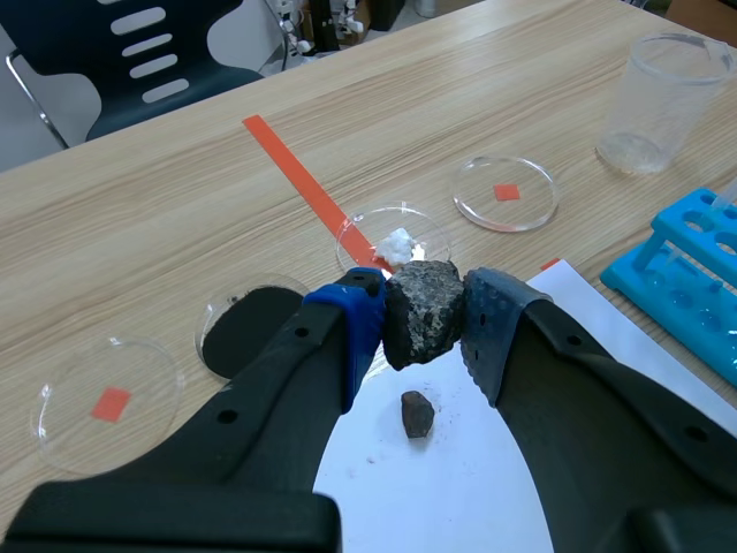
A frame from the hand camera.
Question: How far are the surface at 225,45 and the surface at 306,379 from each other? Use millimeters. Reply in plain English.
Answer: Going straight from the surface at 225,45 to the surface at 306,379 covers 1787 mm.

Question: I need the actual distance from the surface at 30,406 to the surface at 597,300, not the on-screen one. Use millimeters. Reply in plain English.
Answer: The surface at 30,406 and the surface at 597,300 sit about 393 mm from each other.

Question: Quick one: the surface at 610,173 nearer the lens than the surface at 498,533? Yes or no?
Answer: no

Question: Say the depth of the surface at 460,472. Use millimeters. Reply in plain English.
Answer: The surface at 460,472 lies at roughly 261 mm from the camera.

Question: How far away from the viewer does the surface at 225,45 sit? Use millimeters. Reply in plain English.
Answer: The depth of the surface at 225,45 is 1577 mm.

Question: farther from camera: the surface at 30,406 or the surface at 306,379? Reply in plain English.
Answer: Ranking the surface at 30,406 and the surface at 306,379 by depth, the farther comes out as the surface at 30,406.

